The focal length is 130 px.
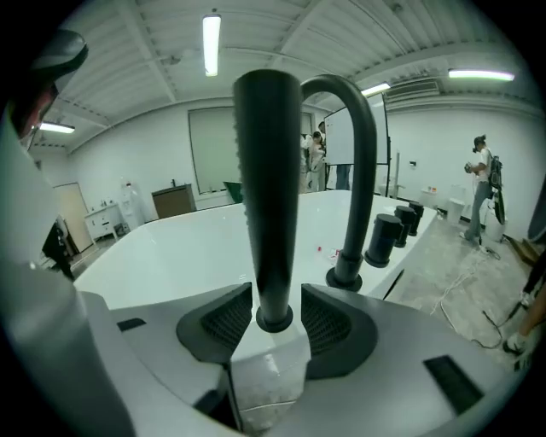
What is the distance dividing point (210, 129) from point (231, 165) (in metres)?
1.493

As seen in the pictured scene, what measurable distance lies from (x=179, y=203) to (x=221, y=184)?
63.35 inches

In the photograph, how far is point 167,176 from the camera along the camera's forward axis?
3.590 metres

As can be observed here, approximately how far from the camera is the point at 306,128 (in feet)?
15.577

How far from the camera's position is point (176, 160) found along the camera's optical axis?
356.1 centimetres

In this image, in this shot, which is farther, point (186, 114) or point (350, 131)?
point (186, 114)

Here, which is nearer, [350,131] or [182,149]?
[350,131]

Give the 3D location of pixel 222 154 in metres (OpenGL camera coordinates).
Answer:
(-1.835, 2.245, -4.137)

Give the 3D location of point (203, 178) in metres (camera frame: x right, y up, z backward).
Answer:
(-2.508, 1.369, -4.163)

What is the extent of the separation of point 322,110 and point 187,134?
18.111 feet

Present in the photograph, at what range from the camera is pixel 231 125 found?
154.47 inches

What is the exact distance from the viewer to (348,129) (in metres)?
2.213

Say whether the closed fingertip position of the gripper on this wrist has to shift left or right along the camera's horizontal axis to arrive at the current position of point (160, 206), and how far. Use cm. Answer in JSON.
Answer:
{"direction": "left", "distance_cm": 354.3}

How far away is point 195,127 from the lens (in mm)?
3475

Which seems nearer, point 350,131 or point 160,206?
point 350,131

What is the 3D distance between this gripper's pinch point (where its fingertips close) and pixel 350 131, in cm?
322.8

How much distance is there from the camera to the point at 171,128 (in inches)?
123.00

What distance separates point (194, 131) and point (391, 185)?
275.59 inches

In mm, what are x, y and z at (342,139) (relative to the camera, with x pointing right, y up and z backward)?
(1528, 1731, -2421)

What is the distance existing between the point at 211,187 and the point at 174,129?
2446 mm

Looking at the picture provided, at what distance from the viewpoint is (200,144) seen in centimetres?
373.4

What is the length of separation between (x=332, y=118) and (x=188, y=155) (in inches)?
176.38

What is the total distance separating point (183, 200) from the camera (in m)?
3.545

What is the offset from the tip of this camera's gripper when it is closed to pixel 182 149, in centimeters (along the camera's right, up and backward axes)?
(-306.9, 233.7, -343.4)
